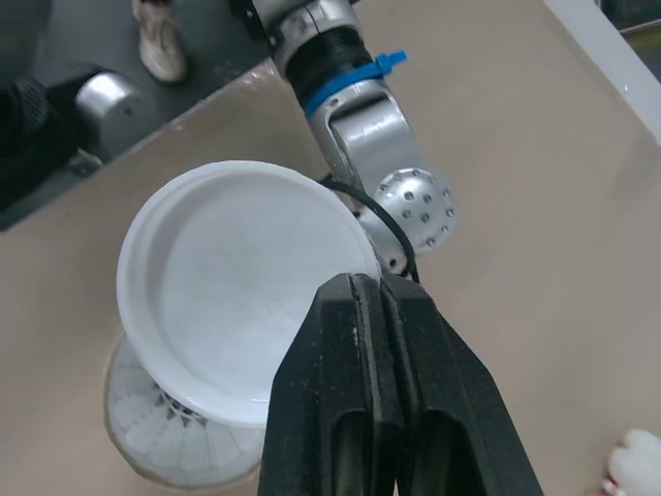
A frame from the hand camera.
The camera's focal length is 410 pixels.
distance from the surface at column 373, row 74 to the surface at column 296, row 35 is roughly 6 centimeters
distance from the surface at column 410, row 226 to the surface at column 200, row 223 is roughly 16 centimeters
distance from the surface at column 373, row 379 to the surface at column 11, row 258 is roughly 26 centimeters
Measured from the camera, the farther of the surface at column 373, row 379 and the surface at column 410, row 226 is the surface at column 410, row 226.
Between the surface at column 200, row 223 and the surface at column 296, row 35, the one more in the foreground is the surface at column 200, row 223.
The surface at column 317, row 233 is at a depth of 11 centimeters.
